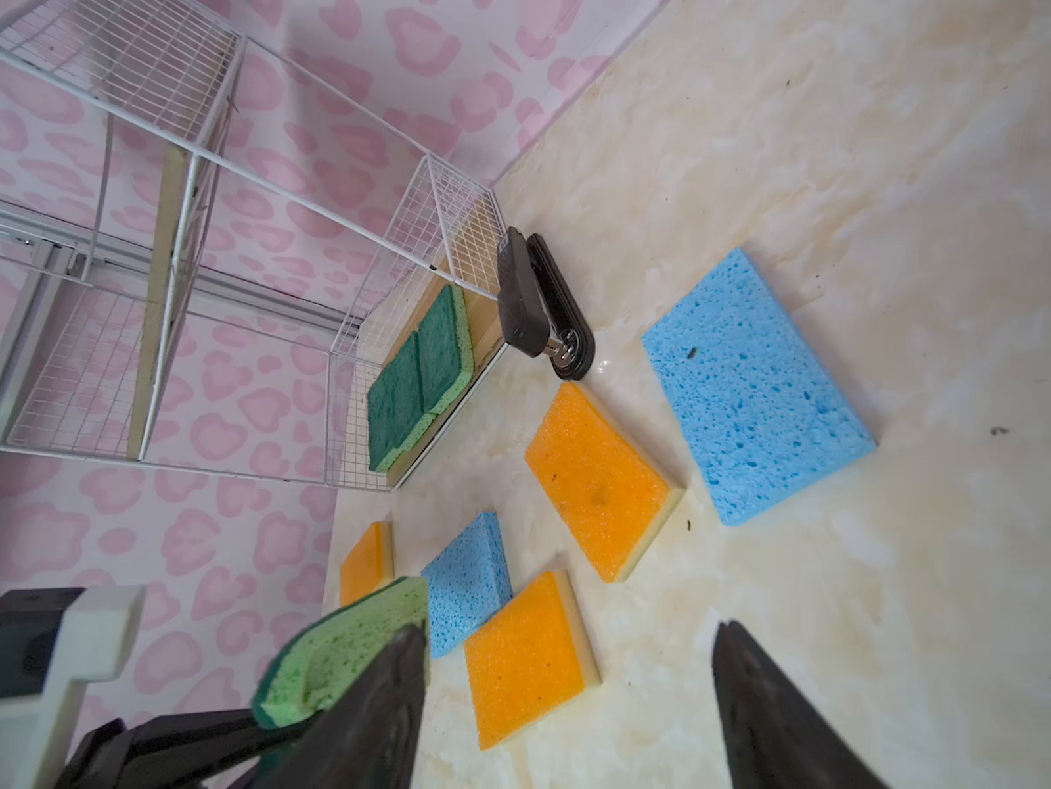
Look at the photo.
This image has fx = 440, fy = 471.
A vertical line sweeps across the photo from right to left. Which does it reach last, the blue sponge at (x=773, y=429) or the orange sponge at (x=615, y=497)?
The orange sponge
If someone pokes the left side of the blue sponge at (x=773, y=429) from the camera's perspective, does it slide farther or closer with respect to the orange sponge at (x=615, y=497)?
Farther
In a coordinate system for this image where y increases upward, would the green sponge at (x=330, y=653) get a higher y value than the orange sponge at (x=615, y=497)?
No
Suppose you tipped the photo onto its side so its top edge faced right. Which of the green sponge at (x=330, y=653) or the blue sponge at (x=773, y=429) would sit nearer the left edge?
The green sponge
